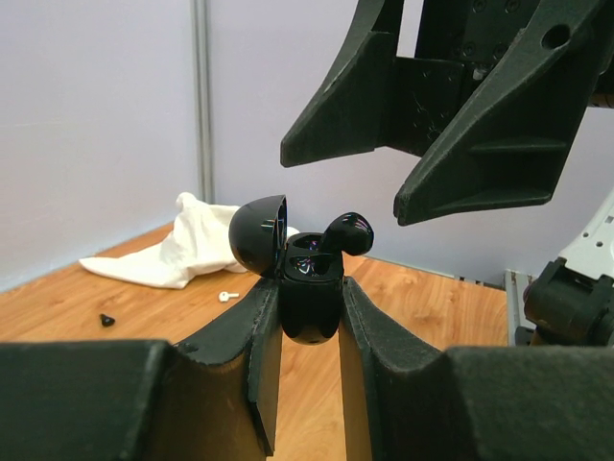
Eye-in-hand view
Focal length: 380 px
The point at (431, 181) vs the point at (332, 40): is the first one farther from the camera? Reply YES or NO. NO.
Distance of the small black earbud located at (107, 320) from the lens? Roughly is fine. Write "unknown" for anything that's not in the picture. Approximately 509 mm.
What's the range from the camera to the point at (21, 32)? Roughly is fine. Approximately 533 mm.
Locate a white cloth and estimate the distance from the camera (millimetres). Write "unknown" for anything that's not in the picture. (191, 251), 630 mm
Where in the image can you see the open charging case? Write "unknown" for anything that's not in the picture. (308, 297)
